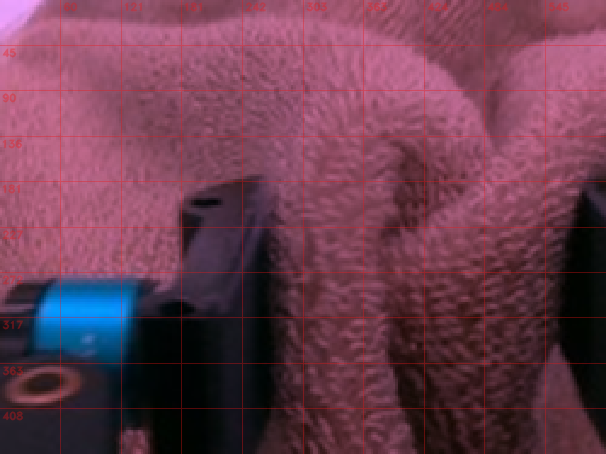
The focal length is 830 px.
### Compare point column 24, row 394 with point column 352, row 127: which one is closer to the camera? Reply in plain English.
Point column 24, row 394 is closer.

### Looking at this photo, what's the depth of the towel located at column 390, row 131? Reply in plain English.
Approximately 105 millimeters.

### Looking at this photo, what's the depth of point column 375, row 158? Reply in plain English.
103 millimeters from the camera.

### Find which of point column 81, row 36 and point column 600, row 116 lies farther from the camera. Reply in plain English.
That would be point column 81, row 36.

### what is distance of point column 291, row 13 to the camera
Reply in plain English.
Looks like 139 millimeters.

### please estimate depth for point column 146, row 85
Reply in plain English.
The camera is 141 millimeters from point column 146, row 85.

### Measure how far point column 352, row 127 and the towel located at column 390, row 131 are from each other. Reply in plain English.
It comes to 5 millimeters.

